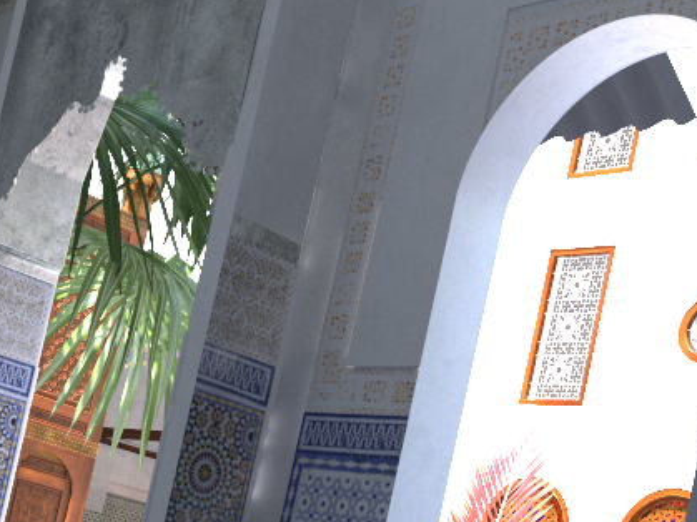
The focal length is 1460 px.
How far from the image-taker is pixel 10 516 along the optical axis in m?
6.61

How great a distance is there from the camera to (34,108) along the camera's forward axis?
4.10 metres

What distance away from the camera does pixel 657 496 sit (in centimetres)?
813

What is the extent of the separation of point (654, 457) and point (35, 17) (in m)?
5.06

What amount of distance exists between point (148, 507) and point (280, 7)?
1.20 metres

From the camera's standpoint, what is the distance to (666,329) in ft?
27.8

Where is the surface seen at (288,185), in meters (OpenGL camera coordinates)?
(-0.14, 0.17, -3.52)

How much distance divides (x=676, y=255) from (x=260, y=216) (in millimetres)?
5542

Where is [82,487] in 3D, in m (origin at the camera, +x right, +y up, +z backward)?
(-1.28, -1.08, -6.92)

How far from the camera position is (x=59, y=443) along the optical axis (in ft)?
22.4

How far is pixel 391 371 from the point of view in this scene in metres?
3.19

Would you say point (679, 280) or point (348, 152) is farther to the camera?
point (679, 280)

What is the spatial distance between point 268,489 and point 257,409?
0.19 meters

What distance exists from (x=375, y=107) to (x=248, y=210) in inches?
14.8

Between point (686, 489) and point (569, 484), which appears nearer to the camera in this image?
point (686, 489)

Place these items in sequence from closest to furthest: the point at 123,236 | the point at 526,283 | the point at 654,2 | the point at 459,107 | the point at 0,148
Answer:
the point at 654,2
the point at 459,107
the point at 0,148
the point at 123,236
the point at 526,283

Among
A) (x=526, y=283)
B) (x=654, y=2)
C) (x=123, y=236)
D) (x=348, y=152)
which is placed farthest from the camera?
(x=526, y=283)

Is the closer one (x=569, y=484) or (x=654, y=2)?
(x=654, y=2)

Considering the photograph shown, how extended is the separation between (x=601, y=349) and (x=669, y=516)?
112cm

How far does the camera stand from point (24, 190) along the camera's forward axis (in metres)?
4.21

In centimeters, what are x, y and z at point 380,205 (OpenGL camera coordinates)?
(7, 12, -339)

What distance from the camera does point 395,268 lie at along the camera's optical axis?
328cm

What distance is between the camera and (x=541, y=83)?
119 inches
